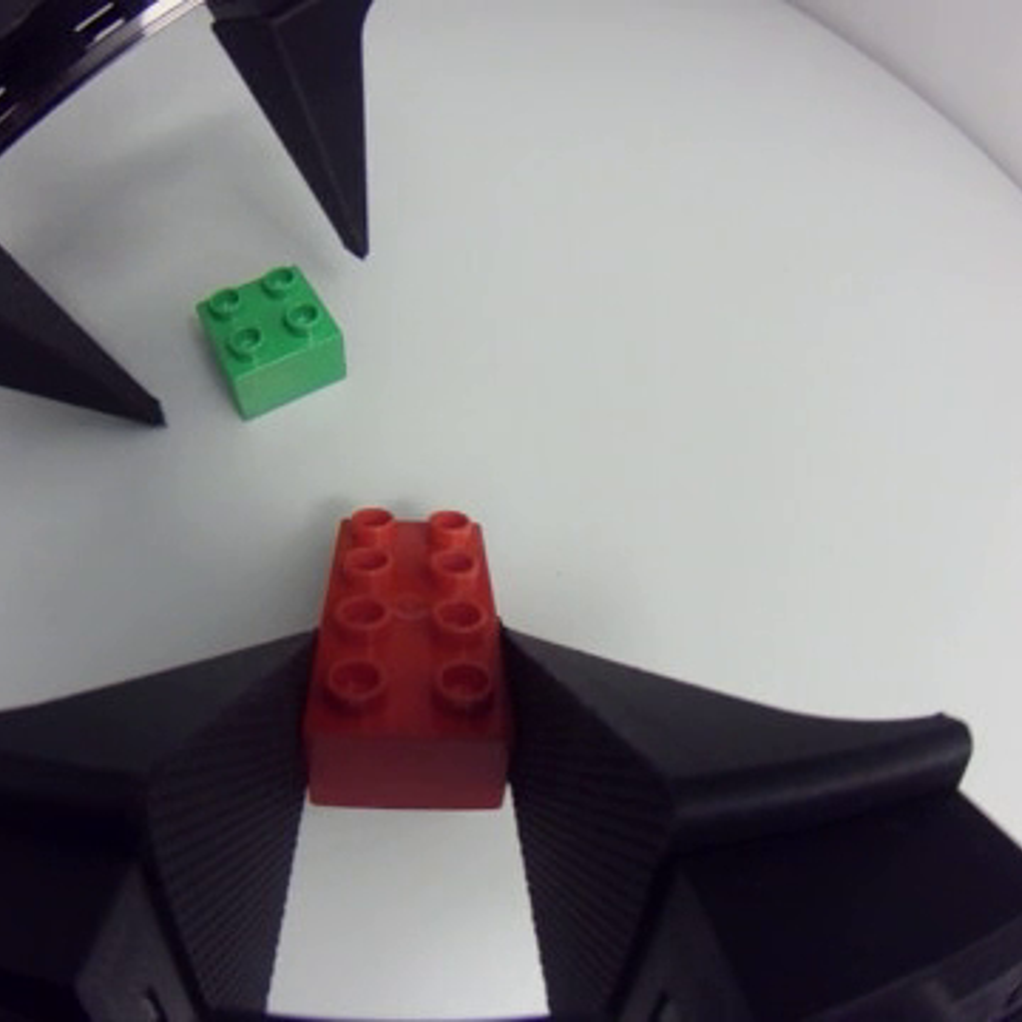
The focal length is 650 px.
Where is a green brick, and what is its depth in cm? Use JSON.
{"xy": [268, 327], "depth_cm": 16.6}
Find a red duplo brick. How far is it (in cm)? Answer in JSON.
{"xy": [407, 708], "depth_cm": 9.5}
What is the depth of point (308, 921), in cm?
11.5
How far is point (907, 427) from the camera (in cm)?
18.6
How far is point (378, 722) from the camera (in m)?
0.092
